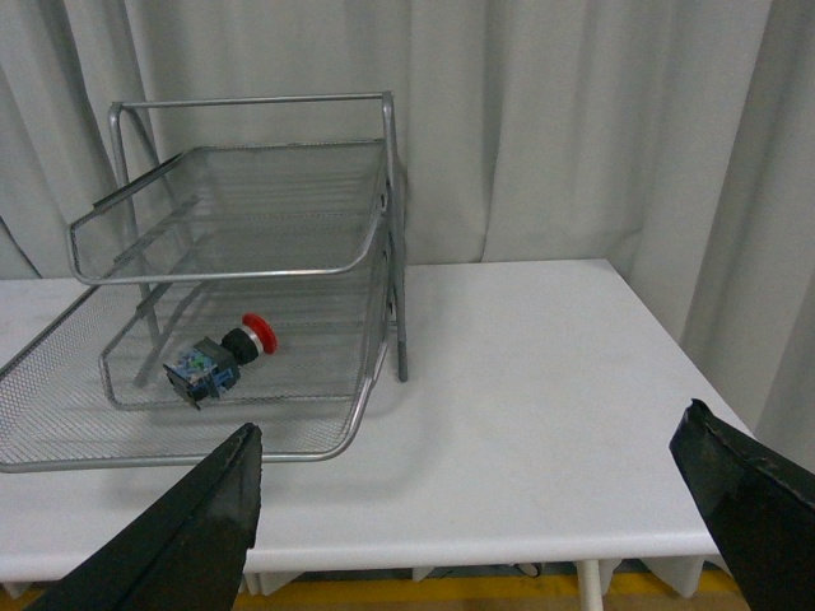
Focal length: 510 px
(1) What forward advance puts the fingertips level with the button located at (219, 357)?
Solution: Around 9.0 inches forward.
(2) Which way must you shift to be aligned with the button located at (219, 357): left or right?
Solution: Left for the button located at (219, 357).
